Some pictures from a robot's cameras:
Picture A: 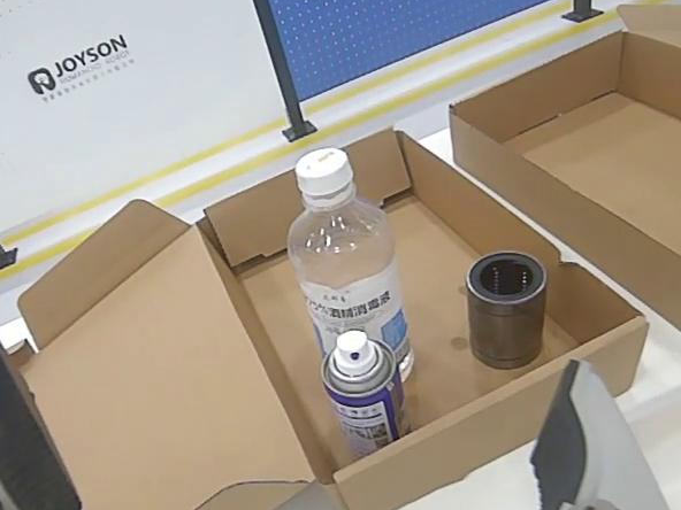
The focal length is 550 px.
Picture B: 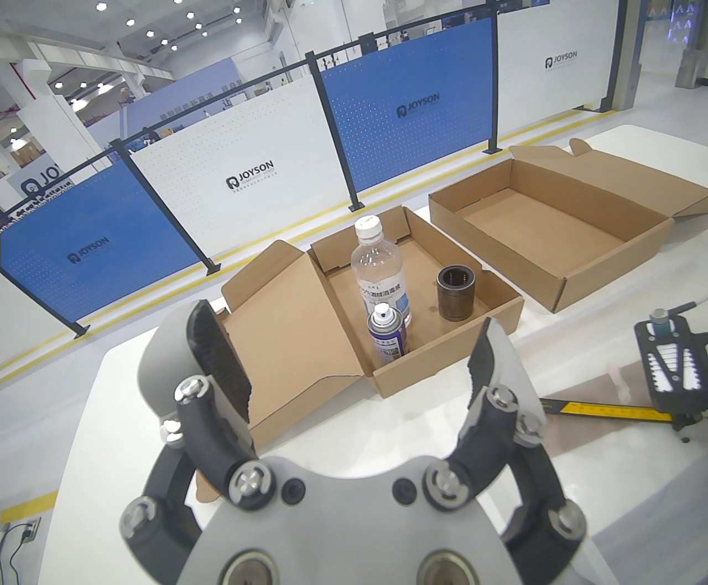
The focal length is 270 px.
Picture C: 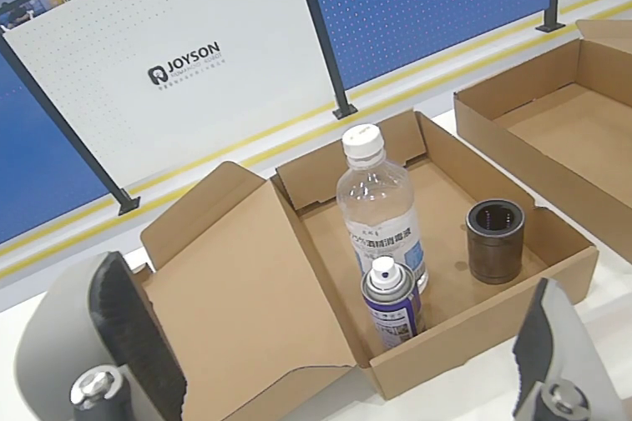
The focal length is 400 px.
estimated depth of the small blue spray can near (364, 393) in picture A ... 30 cm
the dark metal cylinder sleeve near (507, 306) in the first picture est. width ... 5 cm
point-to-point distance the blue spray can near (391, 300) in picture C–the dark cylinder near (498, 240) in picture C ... 12 cm
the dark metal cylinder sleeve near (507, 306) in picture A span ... 8 cm
